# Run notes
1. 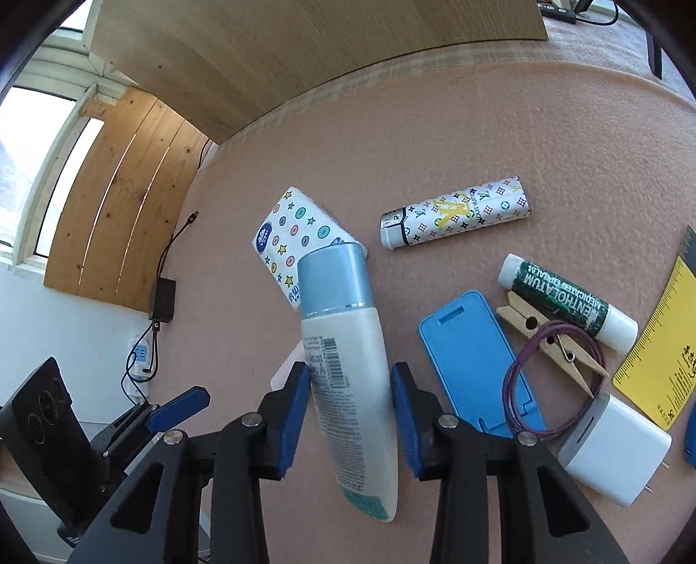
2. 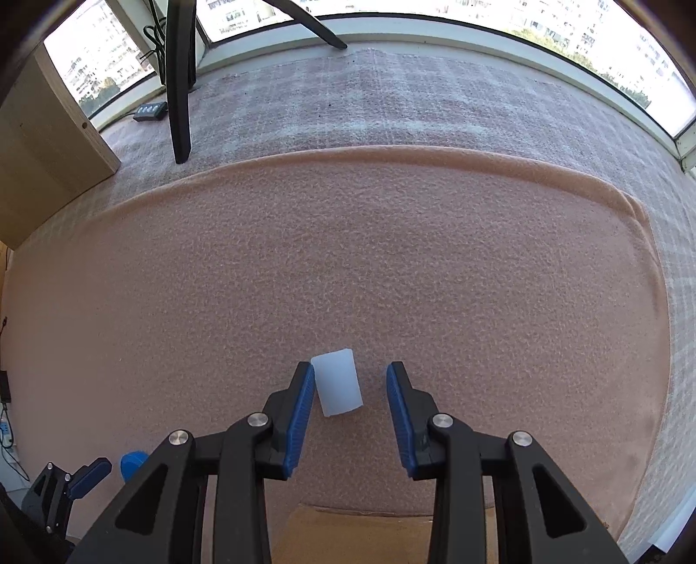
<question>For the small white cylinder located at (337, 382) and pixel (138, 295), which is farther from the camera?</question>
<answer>Pixel (138, 295).</answer>
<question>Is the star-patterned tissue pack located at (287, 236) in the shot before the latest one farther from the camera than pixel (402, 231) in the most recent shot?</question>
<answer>Yes.</answer>
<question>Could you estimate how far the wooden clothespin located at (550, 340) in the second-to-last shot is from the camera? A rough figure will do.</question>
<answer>9 centimetres.</answer>
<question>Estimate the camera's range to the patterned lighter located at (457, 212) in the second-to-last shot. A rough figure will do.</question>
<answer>12 centimetres.</answer>
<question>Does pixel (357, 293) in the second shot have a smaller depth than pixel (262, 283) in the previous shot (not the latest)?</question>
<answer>Yes.</answer>
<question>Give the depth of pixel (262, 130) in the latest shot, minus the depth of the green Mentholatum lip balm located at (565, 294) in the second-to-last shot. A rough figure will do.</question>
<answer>8 centimetres.</answer>
